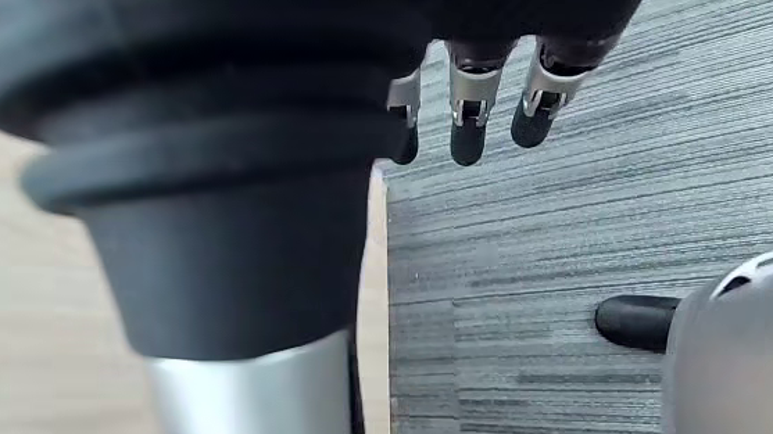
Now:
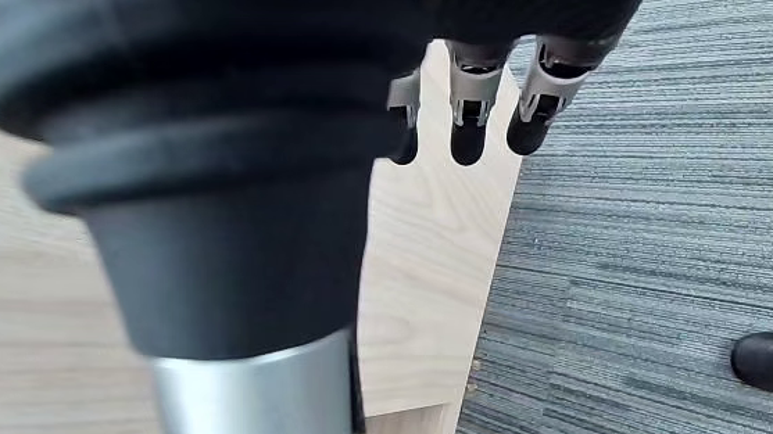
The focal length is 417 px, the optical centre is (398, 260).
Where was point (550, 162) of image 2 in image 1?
[410, 206]
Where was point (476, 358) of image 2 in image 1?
[393, 395]
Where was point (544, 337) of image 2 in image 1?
[444, 359]
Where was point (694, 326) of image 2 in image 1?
[557, 316]
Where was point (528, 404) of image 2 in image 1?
[446, 425]
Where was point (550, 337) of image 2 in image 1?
[449, 358]
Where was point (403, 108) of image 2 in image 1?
on the gripper
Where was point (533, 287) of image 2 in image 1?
[425, 317]
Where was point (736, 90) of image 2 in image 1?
hidden
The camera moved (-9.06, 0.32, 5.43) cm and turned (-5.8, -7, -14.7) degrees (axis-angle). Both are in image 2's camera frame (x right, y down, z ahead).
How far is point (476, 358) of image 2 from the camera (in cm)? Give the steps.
In image 1: (393, 395)
Lens distortion: small
Corrected for the turn = (393, 395) rotated by (5.8, 7, 14.7) degrees = (415, 351)
Parallax in x = 415 − 476 = -61 px
Pixels from centre = 415 − 398 = 17 px
Depth = (focal length × move right − pixels from centre × move ahead) ÷ parallax = (417 × (-9.06) − 17 × 5.43) ÷ (-61) = (-3778.02 − 92.31) ÷ (-61) = -3870.33 ÷ (-61) = 63.4 cm
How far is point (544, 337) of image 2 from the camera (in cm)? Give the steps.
In image 1: (444, 359)
Lens distortion: small
Corrected for the turn = (444, 359) rotated by (5.8, 7, 14.7) degrees = (473, 332)
Parallax in x = 473 − 544 = -71 px
Pixels from centre = 473 − 398 = 75 px
Depth = (focal length × move right − pixels from centre × move ahead) ÷ parallax = (417 × (-9.06) − 75 × 5.43) ÷ (-71) = (-3778.02 − 407.25) ÷ (-71) = -4185.27 ÷ (-71) = 58.9 cm
